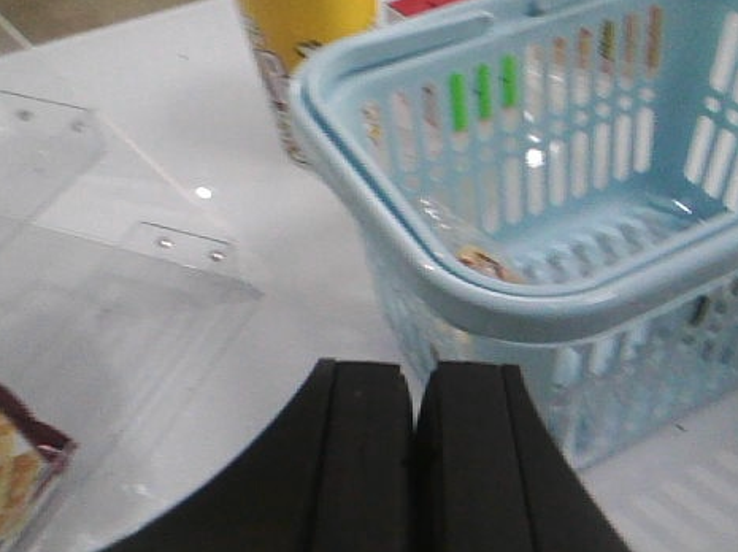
Prompt: How far back from the lens is the spot at pixel (348, 197)?
(a) 34.5 cm
(b) 64.5 cm
(c) 120.5 cm
Response: (a) 34.5 cm

Prompt: The spot at pixel (356, 532) is how far from the camera?
(a) 8.0 cm
(b) 5.7 cm
Response: (a) 8.0 cm

Prompt: distance from camera to the spot at pixel (188, 406)?
(a) 49.6 cm
(b) 108.6 cm
Response: (a) 49.6 cm

Prompt: How far does the spot at pixel (586, 184) lie from the point of view of this shot?
(a) 352.0 cm
(b) 190.4 cm
(c) 103.0 cm
(d) 55.7 cm
Response: (d) 55.7 cm

Prompt: Which of these two is further from the camera: the spot at pixel (67, 81), the spot at pixel (234, 487)?
(a) the spot at pixel (67, 81)
(b) the spot at pixel (234, 487)
Response: (a) the spot at pixel (67, 81)

Prompt: How far away does the spot at pixel (457, 403) sit from the point where this was shot?
(a) 10.3 cm
(b) 5.2 cm
Response: (a) 10.3 cm

